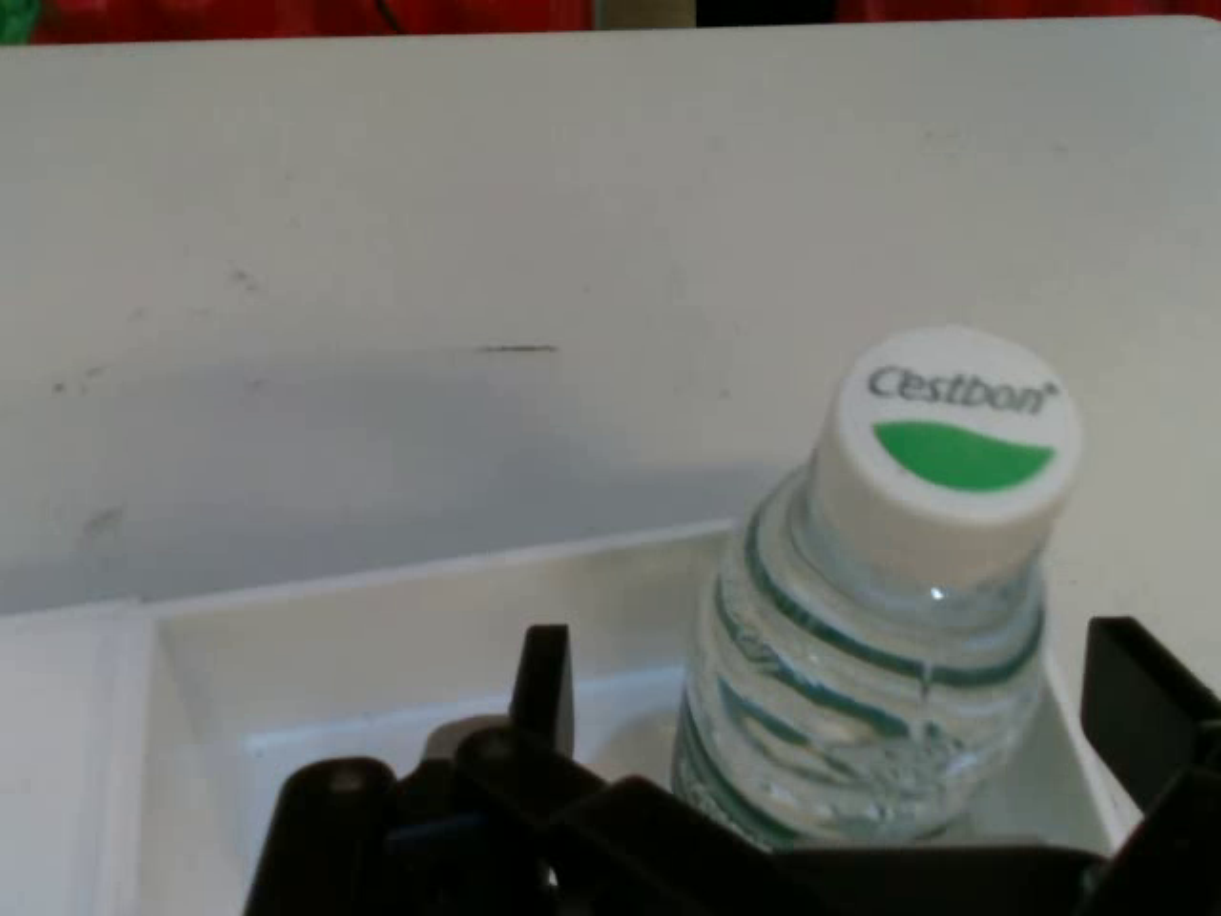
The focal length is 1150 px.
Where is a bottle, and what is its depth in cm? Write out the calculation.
Position in the image: (897, 632)
Edges: (719, 564), (1044, 621)
Span in pixels = √((1044 - 719)² + (621 - 564)²) = 330 px
Actual span ≈ 5.1 cm
Distance = focal length × actual span / span in pixels = 1150 × 5.1 / 330 = 17.8 cm
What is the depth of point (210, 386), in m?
0.391
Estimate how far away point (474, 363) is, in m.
0.395
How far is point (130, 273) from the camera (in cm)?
41.9
